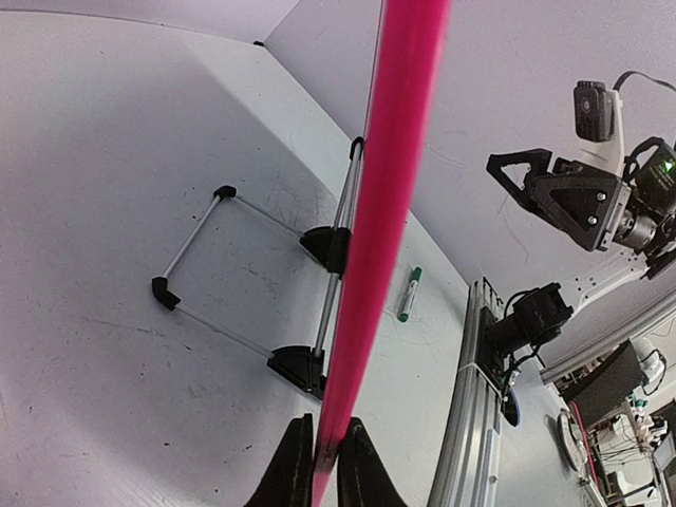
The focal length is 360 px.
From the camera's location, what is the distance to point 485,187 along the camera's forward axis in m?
0.681

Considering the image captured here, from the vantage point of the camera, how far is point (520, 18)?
0.542 meters

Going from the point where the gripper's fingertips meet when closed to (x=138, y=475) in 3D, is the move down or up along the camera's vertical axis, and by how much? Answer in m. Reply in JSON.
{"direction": "down", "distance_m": 0.074}

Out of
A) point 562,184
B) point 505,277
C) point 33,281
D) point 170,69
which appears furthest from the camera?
point 505,277

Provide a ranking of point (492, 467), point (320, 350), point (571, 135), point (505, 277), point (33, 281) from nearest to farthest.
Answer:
point (33, 281), point (320, 350), point (492, 467), point (571, 135), point (505, 277)

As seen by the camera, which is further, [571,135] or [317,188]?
[571,135]

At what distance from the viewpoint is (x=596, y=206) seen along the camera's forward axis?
23.1 cm

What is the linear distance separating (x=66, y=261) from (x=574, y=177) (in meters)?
0.368

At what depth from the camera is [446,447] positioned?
355mm

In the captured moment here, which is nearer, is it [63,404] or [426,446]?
[63,404]

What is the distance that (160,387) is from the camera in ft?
0.638

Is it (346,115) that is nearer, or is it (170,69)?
(170,69)

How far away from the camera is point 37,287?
6.62 inches

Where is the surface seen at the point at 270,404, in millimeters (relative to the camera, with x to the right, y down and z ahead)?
(-43, 115, 245)

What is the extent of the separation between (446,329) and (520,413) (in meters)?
0.229

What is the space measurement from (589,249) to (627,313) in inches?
24.35

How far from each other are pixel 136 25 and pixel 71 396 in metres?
0.506

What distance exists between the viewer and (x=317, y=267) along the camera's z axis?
38.6 centimetres

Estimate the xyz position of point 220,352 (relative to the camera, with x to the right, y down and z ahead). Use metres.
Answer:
(-0.078, 0.075, 0.243)

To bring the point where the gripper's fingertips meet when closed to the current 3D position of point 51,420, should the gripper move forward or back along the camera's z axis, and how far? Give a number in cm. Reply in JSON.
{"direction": "forward", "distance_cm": 4.1}

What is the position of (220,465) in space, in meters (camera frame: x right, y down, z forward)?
(-0.068, 0.136, 0.189)

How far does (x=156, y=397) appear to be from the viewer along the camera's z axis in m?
0.189

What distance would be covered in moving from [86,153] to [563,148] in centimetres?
75.9

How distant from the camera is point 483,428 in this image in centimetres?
40.8

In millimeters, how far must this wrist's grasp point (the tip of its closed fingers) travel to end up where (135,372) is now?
154

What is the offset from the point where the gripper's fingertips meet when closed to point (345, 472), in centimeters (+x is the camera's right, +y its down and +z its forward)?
(0.3, -0.3, -2.7)

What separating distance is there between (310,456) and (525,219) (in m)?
0.728
